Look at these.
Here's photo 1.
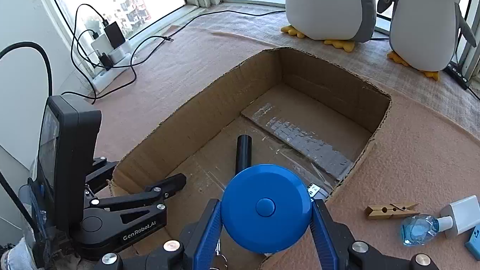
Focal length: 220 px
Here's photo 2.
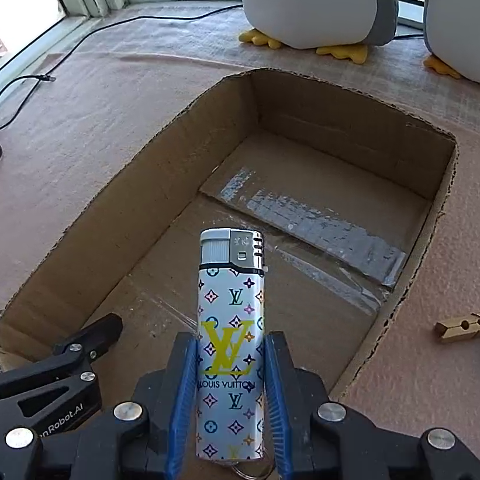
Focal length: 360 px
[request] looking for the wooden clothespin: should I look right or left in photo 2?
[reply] Right
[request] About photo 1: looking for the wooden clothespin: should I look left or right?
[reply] Right
